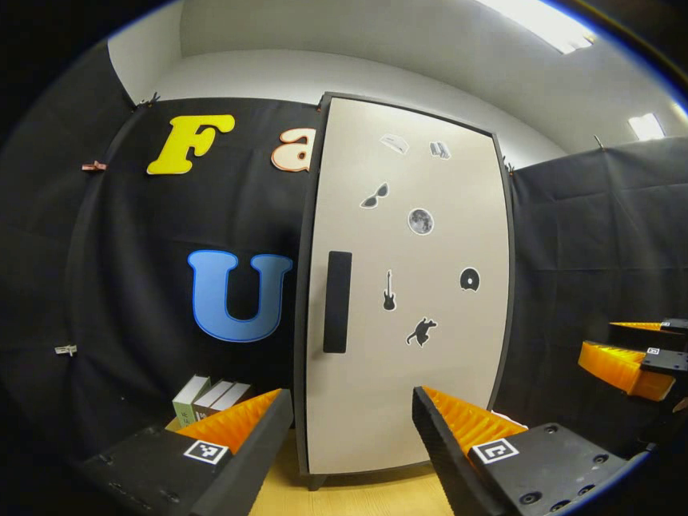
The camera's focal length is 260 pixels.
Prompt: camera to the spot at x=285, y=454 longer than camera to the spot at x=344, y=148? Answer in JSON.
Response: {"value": true}

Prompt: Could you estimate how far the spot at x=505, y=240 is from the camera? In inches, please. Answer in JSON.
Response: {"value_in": 16.8}

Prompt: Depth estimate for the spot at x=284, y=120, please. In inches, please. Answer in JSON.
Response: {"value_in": 33.1}

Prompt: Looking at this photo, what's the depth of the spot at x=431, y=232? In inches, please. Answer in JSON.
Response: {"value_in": 16.3}

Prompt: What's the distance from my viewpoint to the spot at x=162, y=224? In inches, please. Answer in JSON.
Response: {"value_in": 26.1}

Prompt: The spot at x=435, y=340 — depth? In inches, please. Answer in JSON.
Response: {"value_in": 15.4}

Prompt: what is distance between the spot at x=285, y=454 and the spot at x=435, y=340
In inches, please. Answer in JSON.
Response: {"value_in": 22.9}

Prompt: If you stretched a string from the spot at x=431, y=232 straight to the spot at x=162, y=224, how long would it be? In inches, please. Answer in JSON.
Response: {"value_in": 30.4}

